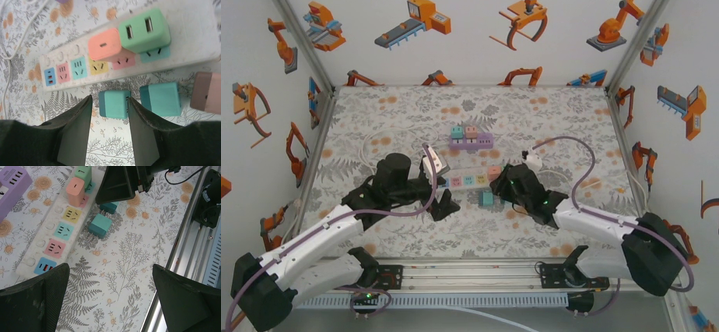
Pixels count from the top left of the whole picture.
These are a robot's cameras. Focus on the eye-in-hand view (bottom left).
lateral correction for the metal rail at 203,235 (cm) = right by 25.9
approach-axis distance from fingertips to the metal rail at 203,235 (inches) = 7.5
